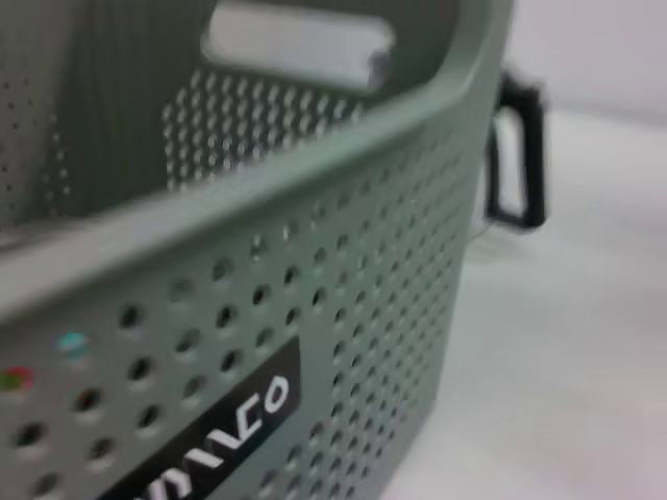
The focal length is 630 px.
Q1. Camera-to-bin wall at pixel (344, 314) range? Reply in plain English.
A1. The range from the camera to the bin wall at pixel (344, 314) is 16.6 cm.

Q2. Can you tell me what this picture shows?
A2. A blurry close-up of a grey-green plastic basket full of small holes, with a black label on its side, standing on a pale surface with a black handle-shaped object behind it.

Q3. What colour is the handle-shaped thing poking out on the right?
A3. Black

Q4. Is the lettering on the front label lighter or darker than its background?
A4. Lighter

Q5. Is it the point at (458, 390) or the point at (601, 307) that's farther from the camera? Reply in plain English.
A5. Of the point at (458, 390) and the point at (601, 307), the one farther from the camera is the point at (601, 307).

